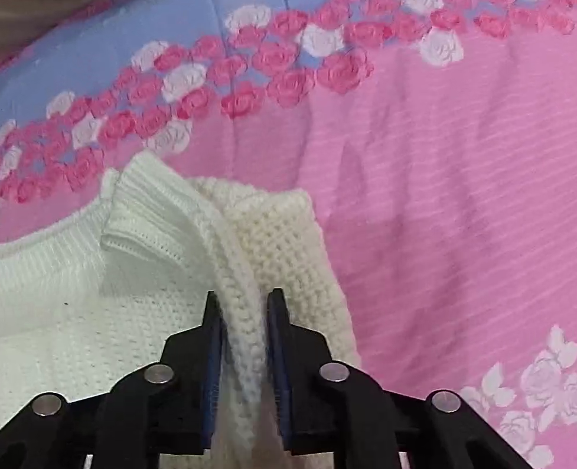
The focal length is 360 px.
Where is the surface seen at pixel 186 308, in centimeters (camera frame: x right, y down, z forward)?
(-4.2, 3.1, 14.8)

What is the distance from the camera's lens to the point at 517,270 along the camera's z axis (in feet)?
0.478

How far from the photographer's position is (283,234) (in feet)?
0.466

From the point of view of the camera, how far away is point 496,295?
14.4cm

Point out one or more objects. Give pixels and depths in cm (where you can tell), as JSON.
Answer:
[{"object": "pink floral bedsheet", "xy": [507, 146], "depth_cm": 17.0}, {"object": "cream knit sweater", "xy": [35, 336]}]

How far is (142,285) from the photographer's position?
16.4 centimetres

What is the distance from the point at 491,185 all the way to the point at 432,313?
0.238ft

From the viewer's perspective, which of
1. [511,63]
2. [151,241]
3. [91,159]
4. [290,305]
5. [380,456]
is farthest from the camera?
[91,159]

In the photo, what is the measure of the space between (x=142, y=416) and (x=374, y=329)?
11.1 centimetres

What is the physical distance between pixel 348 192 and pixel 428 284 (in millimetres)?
60

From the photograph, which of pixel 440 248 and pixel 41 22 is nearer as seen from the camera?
pixel 440 248

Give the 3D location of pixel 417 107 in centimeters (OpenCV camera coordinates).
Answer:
(7.5, -7.1, 19.2)

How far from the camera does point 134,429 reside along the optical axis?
0.060 meters

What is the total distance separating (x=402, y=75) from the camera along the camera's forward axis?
7.98 inches

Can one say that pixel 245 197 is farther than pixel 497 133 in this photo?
No

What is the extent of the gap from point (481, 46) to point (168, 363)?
25.3cm

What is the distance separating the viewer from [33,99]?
309mm

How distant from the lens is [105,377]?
5.86 inches
